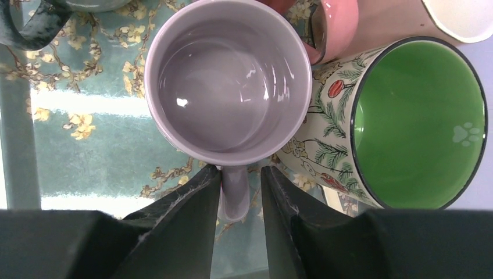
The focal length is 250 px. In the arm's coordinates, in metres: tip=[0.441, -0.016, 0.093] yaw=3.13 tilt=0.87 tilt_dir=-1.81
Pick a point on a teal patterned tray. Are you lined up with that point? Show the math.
Teal patterned tray: at (103, 160)
Going straight down, the gripper lands at: (240, 168)
Gap right in the image ≈ -0.093 m
Gap up in the image ≈ -0.002 m
Image right, in the arm's axes = (cos(yaw), sin(yaw)) = (cos(3.13), sin(3.13)) = (-1.000, 0.012)
Image up, in the arm's axes = (-sin(yaw), cos(yaw)) = (-0.012, -1.000)
Move = gap right * image right + gap up * image up = -0.093 * (-1.000, 0.012) + (-0.002) * (-0.012, -1.000) = (0.093, 0.001) m
Goal = tip + move = (0.441, -0.016) + (0.093, 0.001) = (0.534, -0.015) m
Distance to move = sqrt(0.093^2 + 0.001^2) = 0.093 m
Lined up (within 0.02 m)? 0.093 >= 0.02, so no
